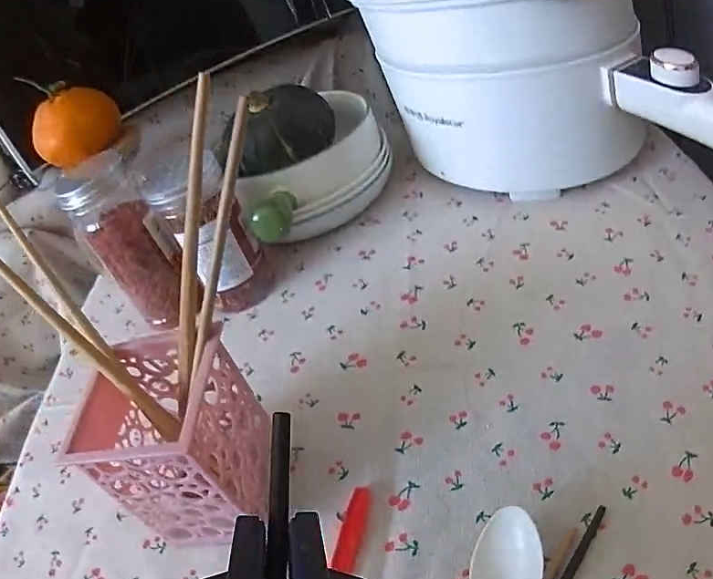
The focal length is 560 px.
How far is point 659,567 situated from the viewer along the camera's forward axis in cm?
20.8

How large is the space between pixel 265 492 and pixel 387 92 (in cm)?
55.3

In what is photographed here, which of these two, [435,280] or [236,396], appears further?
[435,280]

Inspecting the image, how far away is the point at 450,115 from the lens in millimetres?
401

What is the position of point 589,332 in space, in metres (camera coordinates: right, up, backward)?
(0.143, -0.021, -0.324)

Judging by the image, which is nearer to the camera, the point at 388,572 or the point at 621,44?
the point at 388,572

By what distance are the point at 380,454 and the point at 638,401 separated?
149mm

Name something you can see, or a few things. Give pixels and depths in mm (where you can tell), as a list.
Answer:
- pink holder (175, 448): 213 mm
- black chopstick (276, 475)
- red spoon (348, 530): 267 mm
- white spoon (503, 571): 222 mm

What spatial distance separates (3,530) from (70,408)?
4.52 inches

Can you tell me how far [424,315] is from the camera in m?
0.374

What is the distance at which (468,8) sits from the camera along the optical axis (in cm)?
32.7

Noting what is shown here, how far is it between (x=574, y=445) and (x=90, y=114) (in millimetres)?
444

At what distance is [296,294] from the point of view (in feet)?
1.407

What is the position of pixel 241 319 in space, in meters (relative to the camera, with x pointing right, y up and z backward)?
(-0.088, -0.023, -0.426)

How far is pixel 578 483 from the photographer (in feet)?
0.835

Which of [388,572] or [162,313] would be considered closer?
[388,572]

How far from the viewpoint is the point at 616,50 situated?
0.344 m

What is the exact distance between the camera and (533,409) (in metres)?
0.296
